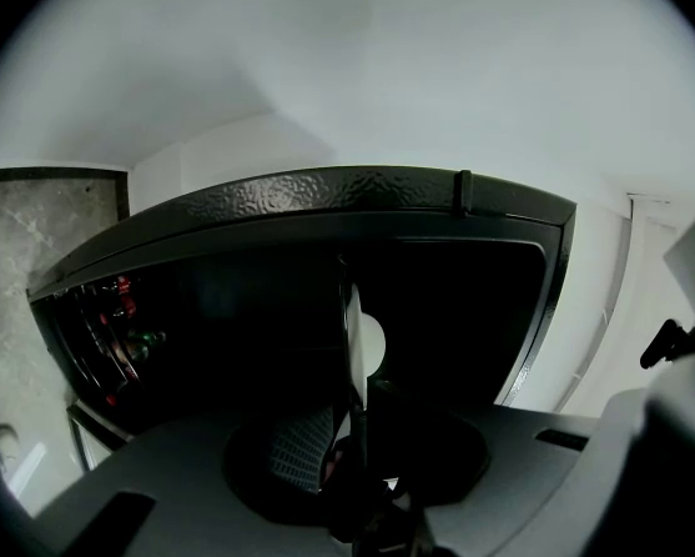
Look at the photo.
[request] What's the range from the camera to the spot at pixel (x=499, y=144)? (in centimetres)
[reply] 41.9 cm
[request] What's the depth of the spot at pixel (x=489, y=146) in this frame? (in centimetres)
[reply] 42.4 cm
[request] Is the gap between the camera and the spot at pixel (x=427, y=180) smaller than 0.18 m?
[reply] Yes
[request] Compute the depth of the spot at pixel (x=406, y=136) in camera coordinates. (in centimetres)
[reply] 42.5 cm
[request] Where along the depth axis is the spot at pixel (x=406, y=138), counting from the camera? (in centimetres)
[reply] 42.6 cm
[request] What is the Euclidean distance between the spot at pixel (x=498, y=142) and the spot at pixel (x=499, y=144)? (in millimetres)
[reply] 6 mm
